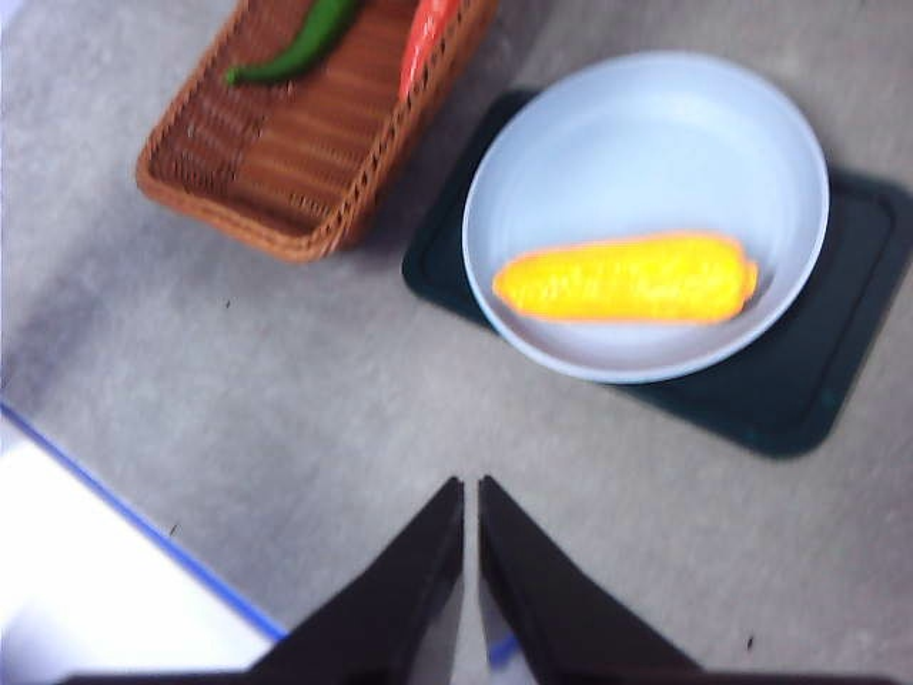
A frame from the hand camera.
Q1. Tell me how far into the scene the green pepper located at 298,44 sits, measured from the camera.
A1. 0.486 m

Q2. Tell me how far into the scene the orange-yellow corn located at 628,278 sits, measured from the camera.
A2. 0.333 m

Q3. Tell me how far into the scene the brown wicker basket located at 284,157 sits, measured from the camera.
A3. 0.490 m

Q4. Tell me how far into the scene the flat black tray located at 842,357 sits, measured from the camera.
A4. 0.326 m

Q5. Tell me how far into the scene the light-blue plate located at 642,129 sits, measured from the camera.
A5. 0.404 m

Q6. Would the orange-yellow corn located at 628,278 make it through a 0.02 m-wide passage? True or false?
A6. False

